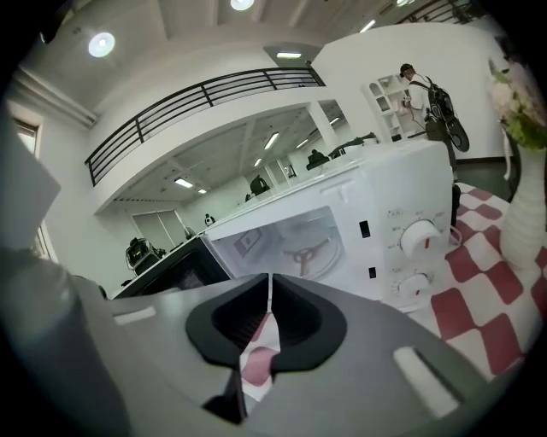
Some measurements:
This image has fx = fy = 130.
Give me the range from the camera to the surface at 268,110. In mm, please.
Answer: Roughly 2095 millimeters from the viewpoint.
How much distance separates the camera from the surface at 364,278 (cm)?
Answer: Approximately 17.7 centimeters.
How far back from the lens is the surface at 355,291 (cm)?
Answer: I'd say 19.9 centimeters.
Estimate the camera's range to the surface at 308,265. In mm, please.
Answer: I'd say 335 millimeters.
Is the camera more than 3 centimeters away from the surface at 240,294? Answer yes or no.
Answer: Yes
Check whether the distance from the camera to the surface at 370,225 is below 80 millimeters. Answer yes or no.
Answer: No
